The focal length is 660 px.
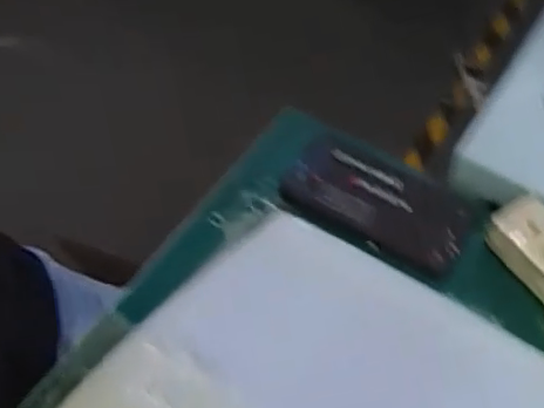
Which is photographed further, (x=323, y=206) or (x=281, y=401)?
(x=323, y=206)

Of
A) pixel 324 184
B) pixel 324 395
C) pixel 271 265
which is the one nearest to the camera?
pixel 324 395

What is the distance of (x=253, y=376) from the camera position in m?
0.46

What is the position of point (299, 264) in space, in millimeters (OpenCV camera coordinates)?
(22, 46, 501)

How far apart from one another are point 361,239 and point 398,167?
0.08 m

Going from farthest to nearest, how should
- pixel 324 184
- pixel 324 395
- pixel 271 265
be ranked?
pixel 324 184, pixel 271 265, pixel 324 395

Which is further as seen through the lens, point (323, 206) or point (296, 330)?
point (323, 206)

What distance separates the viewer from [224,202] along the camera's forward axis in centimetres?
55.6

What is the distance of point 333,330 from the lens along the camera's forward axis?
18.32 inches

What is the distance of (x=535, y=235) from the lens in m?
0.50

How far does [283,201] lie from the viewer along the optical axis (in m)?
0.56

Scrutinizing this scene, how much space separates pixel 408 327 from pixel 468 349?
0.04 meters

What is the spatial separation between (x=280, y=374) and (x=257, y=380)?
0.65 inches

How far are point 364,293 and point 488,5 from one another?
193.5cm

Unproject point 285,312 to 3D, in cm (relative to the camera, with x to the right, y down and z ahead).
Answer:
(1.1, 7.8, 47.6)

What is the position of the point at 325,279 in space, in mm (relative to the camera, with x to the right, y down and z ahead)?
(40, 56, 488)

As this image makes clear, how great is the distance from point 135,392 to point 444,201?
0.28 m

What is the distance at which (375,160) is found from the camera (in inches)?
22.41

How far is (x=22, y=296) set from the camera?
1.915 feet

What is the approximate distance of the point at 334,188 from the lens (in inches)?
21.68

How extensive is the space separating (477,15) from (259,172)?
184.7 centimetres

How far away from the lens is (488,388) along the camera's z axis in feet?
1.42
